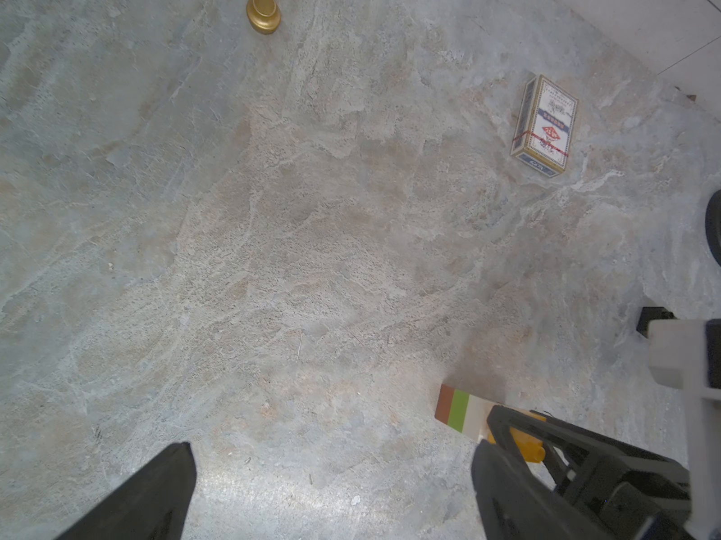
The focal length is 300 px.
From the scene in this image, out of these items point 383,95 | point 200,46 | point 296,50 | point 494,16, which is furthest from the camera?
point 494,16

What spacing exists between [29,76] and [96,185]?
0.274ft

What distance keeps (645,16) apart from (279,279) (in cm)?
52.4

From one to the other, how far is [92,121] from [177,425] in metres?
0.222

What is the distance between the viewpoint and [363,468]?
255 mm

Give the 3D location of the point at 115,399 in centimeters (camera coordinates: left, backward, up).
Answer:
(17.6, -19.7, -8.7)

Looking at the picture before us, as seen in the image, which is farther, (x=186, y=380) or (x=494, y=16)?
(x=494, y=16)

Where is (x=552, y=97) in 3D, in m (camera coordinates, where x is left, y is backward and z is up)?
(-0.204, -0.354, 0.173)

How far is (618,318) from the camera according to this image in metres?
0.382

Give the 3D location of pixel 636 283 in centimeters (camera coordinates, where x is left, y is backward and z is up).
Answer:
(-33.2, -39.9, -1.7)

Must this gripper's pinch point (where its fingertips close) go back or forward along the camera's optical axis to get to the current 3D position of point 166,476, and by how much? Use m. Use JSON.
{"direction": "back", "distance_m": 0.020}

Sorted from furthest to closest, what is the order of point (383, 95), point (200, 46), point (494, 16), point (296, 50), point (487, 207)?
point (494, 16) > point (487, 207) > point (383, 95) > point (296, 50) > point (200, 46)

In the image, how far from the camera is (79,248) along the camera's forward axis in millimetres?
199

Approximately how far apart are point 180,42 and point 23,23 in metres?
0.102

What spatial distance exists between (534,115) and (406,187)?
0.164m

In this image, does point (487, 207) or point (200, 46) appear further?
point (487, 207)

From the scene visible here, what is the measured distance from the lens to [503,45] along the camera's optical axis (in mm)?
359

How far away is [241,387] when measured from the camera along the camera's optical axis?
0.228m

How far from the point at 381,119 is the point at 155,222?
0.215 metres

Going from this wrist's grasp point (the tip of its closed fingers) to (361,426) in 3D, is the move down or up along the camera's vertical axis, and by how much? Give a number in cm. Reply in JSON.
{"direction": "down", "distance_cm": 7.4}

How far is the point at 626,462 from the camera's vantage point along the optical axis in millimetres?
163

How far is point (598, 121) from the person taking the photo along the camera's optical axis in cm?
40.2

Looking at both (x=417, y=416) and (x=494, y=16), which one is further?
(x=494, y=16)

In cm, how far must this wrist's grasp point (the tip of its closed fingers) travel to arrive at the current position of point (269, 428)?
16.7

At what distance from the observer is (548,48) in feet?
1.258

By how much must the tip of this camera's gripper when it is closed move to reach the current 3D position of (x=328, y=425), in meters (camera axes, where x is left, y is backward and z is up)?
(0.019, -0.156, -0.069)

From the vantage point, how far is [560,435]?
19.5 cm
